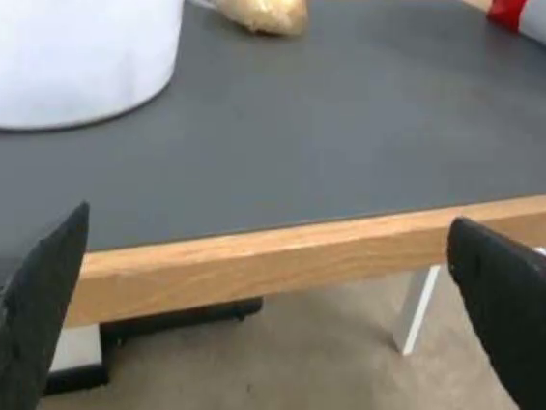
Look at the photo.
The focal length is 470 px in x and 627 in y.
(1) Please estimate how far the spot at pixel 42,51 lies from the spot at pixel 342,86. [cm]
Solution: 23.5 cm
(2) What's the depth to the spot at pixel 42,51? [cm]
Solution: 25.7 cm
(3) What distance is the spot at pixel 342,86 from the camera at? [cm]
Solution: 39.9 cm
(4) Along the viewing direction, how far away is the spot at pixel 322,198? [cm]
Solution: 27.3 cm
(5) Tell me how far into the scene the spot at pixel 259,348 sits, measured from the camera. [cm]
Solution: 125.5 cm
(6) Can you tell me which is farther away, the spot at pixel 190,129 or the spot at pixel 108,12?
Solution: The spot at pixel 190,129
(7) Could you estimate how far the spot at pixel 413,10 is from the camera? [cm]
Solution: 61.2 cm
